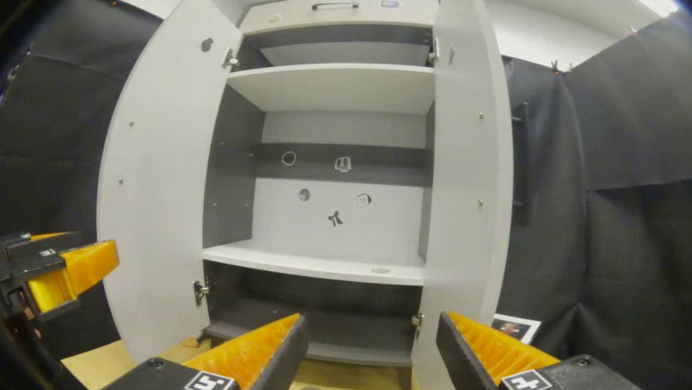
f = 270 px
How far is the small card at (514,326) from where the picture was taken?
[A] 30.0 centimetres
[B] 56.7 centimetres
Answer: B
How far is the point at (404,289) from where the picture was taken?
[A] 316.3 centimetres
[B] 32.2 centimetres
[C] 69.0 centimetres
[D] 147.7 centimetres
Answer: C
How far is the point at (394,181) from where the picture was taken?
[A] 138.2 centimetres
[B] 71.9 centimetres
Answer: B
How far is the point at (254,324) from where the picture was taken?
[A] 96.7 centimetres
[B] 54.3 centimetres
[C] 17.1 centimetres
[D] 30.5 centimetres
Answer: B
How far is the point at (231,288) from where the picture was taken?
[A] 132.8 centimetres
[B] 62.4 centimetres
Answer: B
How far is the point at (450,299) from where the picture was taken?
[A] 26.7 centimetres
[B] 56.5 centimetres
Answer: A
